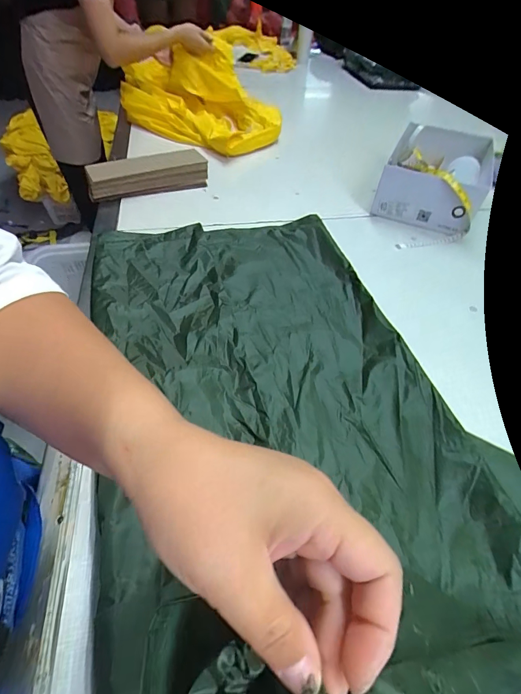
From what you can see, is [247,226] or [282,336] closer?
[282,336]

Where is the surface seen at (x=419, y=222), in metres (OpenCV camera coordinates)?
(0.415, -0.325, 0.897)

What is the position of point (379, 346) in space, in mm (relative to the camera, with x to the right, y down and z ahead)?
(201, -1, 583)

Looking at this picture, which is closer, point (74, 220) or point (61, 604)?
point (61, 604)

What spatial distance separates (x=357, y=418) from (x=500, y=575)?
0.221 meters

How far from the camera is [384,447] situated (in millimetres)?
456

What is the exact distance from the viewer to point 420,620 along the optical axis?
0.963 ft

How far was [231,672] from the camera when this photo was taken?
14.0 centimetres

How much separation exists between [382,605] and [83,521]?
365mm

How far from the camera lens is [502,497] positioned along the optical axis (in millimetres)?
401

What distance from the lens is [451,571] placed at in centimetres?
36.5

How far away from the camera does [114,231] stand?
0.726 metres

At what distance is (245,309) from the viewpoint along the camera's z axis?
62.5 centimetres

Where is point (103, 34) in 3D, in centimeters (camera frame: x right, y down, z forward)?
(-43.8, -86.9, 95.7)

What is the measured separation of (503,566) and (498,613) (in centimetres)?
5.0

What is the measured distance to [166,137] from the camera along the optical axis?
1.151 m

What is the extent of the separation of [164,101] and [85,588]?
129.7cm

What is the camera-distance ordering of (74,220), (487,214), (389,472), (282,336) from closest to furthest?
(389,472) → (282,336) → (487,214) → (74,220)

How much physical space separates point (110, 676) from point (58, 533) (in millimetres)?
155

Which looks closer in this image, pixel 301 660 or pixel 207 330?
pixel 301 660

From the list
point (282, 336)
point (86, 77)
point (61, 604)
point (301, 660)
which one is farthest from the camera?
point (86, 77)

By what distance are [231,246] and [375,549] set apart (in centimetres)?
71.4

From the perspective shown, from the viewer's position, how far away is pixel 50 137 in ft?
4.198
